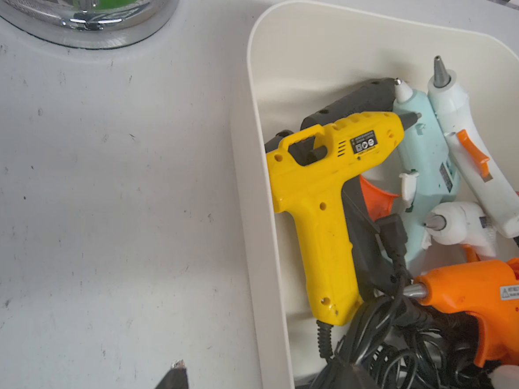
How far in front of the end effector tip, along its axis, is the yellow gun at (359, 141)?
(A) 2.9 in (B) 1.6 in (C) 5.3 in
(C)

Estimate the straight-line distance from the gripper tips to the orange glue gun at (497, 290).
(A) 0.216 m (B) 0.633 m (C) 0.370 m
(A)

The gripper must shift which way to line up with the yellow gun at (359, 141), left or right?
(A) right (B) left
(A)

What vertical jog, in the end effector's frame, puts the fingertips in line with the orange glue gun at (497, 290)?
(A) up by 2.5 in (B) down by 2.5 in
(B)

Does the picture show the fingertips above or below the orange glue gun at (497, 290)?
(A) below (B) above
(A)

